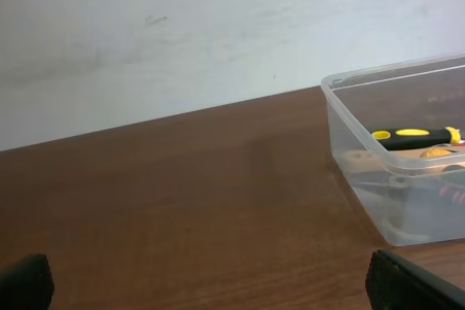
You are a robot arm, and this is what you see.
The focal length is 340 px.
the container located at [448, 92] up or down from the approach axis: down
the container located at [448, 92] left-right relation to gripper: right
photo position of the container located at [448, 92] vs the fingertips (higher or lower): higher
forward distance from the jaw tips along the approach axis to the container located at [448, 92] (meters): 0.308
